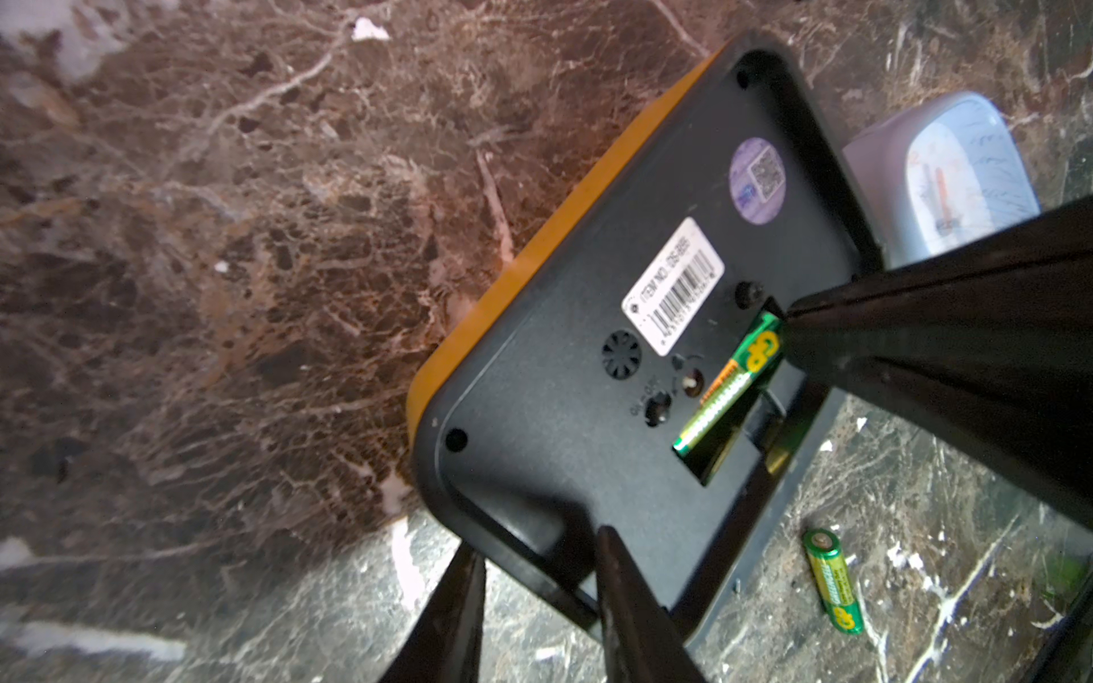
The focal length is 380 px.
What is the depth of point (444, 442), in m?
0.078
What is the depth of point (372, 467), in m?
0.109
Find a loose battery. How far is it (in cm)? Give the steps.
Pixel: (832, 581)
Edge pixels: (816, 528), (850, 634)
Size in pixels = sqrt((850 - 816)^2 + (634 - 528)^2) = 111 px
Physical size ≈ 5.1 cm
Depth = focal length * physical size / size in pixels = 380 * 5.1 / 111 = 17.5 cm
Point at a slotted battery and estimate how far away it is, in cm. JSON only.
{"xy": [730, 385], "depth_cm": 10.8}
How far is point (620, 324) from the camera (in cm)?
9.3
